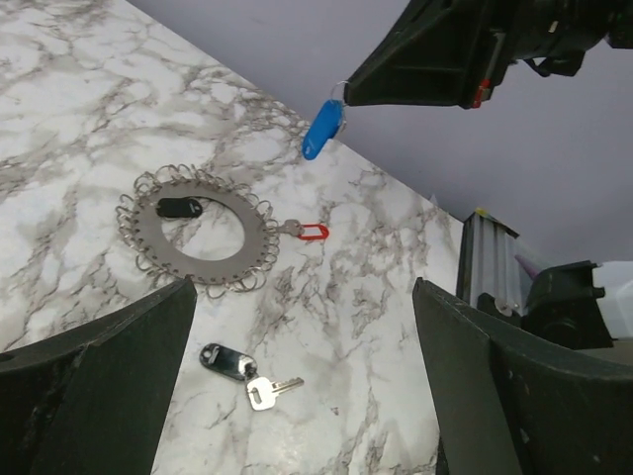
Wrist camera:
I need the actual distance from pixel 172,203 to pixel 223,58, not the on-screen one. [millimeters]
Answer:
387 mm
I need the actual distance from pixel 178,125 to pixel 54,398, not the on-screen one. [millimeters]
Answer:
469 mm
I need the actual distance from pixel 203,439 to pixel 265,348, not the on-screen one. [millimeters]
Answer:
91 mm
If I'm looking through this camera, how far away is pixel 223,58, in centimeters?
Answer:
66.6 cm
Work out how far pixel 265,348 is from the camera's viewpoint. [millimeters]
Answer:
349 mm
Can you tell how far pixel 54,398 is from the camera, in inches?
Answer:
2.8 in
